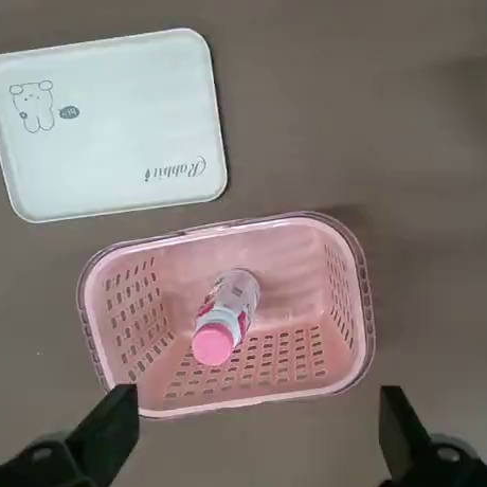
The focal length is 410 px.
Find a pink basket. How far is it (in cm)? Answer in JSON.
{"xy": [306, 347], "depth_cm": 53.1}
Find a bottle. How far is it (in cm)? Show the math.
Location: (226, 311)
Edge pixels: (201, 305), (247, 329)
Span in pixels = sqrt((247 - 201)^2 + (329 - 305)^2) = 52 px
Actual span ≈ 5.6 cm
Depth = focal length * actual span / span in pixels = 410 * 5.6 / 52 = 44.2 cm
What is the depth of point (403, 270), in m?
0.585
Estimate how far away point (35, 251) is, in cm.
58.9
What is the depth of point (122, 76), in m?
0.537
